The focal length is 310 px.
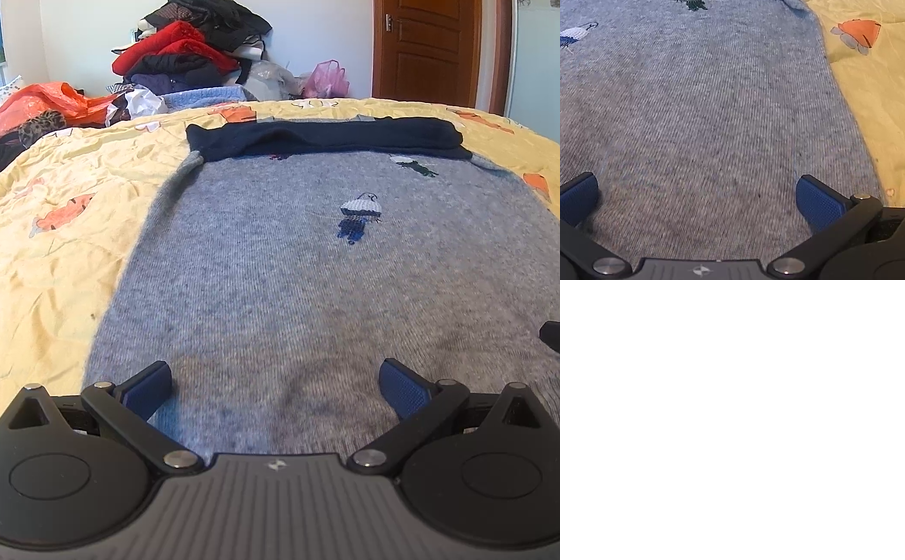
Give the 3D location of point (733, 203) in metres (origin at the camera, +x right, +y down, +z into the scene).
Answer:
(0.001, 0.030, 0.142)

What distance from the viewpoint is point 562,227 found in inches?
2.66

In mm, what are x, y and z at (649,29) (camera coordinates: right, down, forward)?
(-74, -98, 253)

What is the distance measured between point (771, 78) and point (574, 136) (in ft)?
0.456

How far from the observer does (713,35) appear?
9.90 inches

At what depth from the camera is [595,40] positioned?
9.11 inches

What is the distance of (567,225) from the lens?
0.069 m

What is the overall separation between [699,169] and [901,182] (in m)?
0.117

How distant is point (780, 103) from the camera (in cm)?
19.8

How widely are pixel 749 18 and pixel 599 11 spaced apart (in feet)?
0.514

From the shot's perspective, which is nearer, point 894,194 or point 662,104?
point 894,194

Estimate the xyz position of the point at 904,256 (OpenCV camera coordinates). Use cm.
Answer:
(4.0, 2.8, 5.9)

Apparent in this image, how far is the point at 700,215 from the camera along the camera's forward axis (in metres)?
0.136

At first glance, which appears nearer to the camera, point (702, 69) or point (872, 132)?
point (872, 132)

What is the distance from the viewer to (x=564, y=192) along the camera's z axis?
97mm

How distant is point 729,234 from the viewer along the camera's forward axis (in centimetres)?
13.1

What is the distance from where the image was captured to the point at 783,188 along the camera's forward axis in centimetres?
15.1

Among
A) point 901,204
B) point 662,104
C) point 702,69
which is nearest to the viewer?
point 901,204

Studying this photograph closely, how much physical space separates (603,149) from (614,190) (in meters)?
0.028

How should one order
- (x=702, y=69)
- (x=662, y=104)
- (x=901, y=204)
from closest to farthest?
(x=901, y=204) → (x=662, y=104) → (x=702, y=69)

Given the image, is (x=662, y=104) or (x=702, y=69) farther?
(x=702, y=69)

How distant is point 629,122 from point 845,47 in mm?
202
